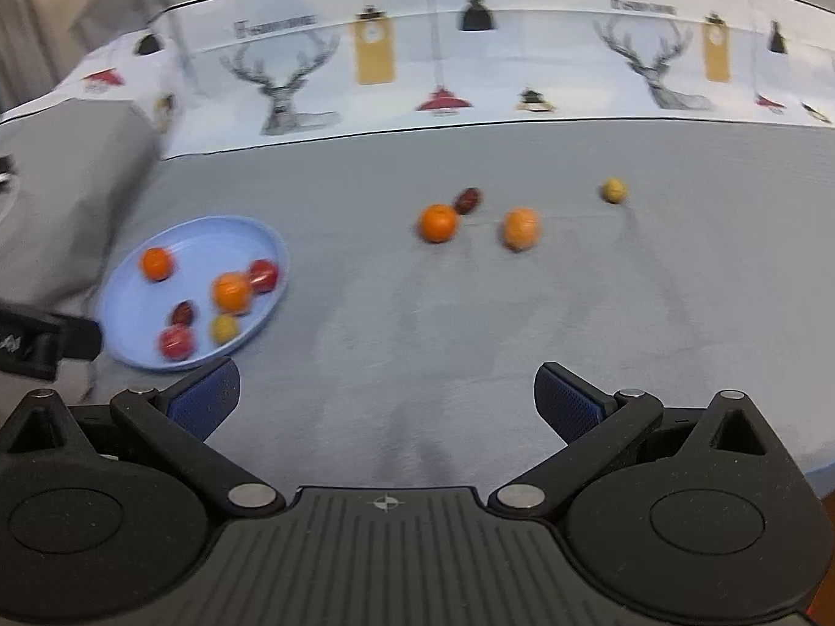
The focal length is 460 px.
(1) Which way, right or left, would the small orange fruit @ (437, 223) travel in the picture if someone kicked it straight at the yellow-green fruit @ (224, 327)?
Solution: left
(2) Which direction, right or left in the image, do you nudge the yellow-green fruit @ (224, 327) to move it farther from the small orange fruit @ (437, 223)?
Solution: left
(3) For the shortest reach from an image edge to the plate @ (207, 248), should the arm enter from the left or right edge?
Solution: left
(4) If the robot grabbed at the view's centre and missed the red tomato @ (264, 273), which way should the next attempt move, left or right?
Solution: left
